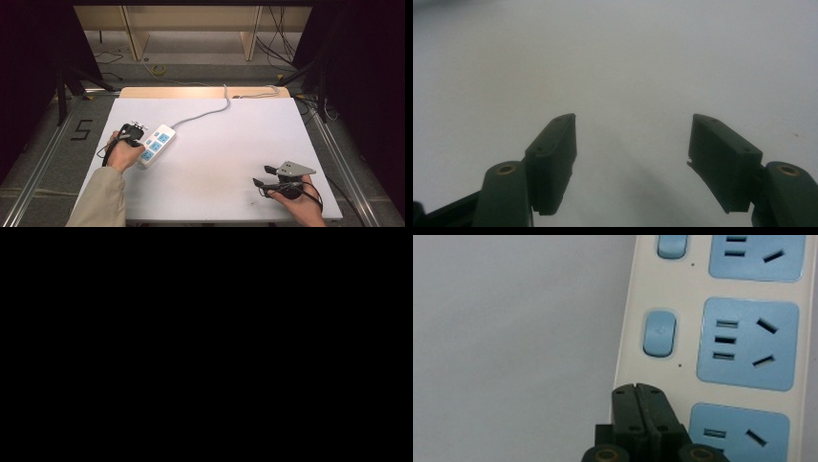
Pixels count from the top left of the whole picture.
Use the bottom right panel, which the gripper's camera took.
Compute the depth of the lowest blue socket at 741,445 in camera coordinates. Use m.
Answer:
Its depth is about 0.105 metres.
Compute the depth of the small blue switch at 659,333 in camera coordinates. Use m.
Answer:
Its depth is about 0.114 metres.
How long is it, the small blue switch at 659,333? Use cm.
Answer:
About 1.9 centimetres, I think.
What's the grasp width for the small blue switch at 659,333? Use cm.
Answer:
My estimate is 1.1 centimetres.
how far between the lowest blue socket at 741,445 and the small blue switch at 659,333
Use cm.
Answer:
I'd say 5.2 centimetres.
